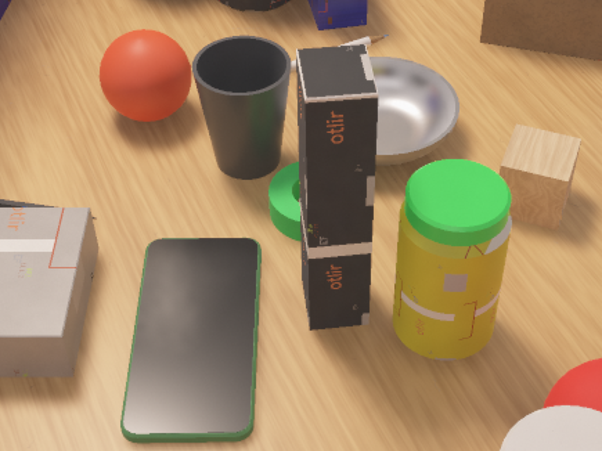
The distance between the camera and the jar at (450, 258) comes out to 58.4 centimeters.
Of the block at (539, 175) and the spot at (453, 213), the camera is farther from the block at (539, 175).
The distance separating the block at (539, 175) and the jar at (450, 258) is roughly 15.0 centimeters.
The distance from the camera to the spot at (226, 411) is 62.2 centimeters.
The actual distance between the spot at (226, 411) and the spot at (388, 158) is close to 22.2 centimeters.
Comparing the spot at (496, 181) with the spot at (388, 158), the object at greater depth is the spot at (388, 158).
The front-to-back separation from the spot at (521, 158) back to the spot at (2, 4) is 19.7 centimeters.
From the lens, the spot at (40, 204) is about 75.7 centimeters away.
